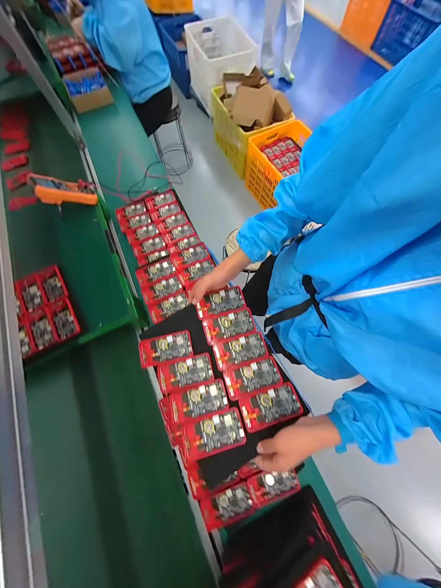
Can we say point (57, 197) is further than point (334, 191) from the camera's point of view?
Yes

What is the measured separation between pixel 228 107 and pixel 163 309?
1.69 m

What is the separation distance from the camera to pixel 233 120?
5.053ft

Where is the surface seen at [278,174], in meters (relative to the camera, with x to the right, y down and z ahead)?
(0.409, -0.842, 1.441)

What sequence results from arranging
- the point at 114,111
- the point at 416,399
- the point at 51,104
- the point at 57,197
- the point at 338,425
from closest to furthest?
the point at 416,399 → the point at 338,425 → the point at 57,197 → the point at 51,104 → the point at 114,111

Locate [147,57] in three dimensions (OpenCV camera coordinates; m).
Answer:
(-0.394, -1.278, 1.102)

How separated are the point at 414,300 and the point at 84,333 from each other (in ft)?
2.32

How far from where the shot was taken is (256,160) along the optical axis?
1.51m

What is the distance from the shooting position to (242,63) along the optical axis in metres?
1.60

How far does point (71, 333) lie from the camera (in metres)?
0.57

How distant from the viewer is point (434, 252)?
0.19m

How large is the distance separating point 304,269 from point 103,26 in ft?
4.67

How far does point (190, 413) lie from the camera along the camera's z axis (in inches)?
17.06

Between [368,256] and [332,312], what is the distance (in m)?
0.15

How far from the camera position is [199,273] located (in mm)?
660

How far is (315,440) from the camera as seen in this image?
34.0cm

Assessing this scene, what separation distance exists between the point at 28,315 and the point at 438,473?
7.888ft

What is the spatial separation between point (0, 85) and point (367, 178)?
60.00 inches

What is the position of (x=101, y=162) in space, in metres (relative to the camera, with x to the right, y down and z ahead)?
(-0.674, -0.744, 1.154)

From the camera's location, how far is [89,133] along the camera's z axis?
41.21 inches

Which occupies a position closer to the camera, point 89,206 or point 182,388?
point 182,388

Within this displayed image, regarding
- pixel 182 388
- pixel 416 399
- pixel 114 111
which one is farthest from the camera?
pixel 114 111

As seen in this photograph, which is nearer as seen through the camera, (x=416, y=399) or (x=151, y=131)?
(x=416, y=399)
